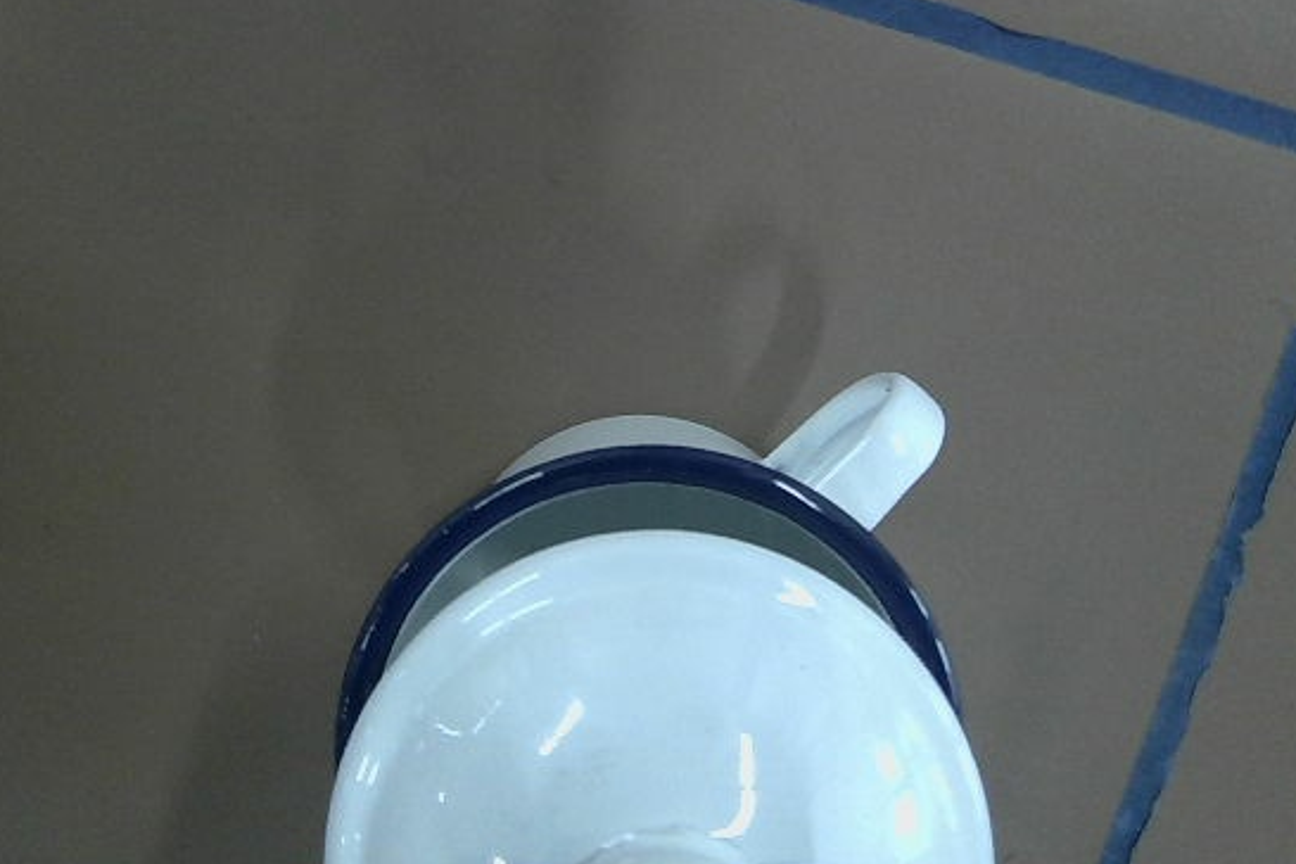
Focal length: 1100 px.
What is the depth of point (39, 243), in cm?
28.3
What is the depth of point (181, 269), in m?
0.284
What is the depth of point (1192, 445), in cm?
28.4
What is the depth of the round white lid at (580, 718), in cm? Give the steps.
Actual span ~ 8.2 cm
Edge pixels: (361, 718), (955, 718)
Apparent span = 955 - 361 = 594 px
Distance from the camera = focal length * actual span / apparent span = 1100 * 8.2 / 594 = 15.2 cm
